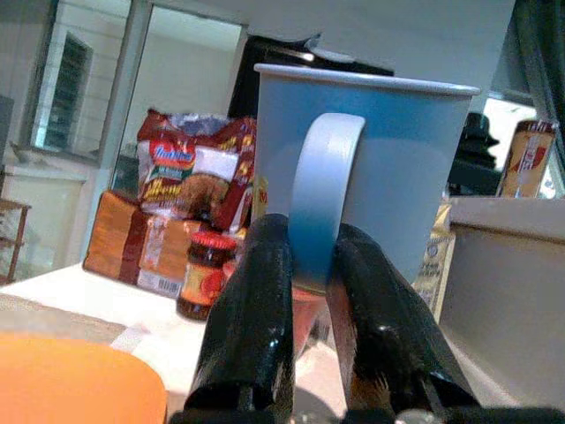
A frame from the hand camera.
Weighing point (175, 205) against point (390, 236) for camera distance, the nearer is point (390, 236).
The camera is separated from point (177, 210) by 19.8 inches.
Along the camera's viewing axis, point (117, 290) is 19.2 inches out.
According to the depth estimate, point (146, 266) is 19.8 inches from the camera.
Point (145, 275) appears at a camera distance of 19.8 inches.
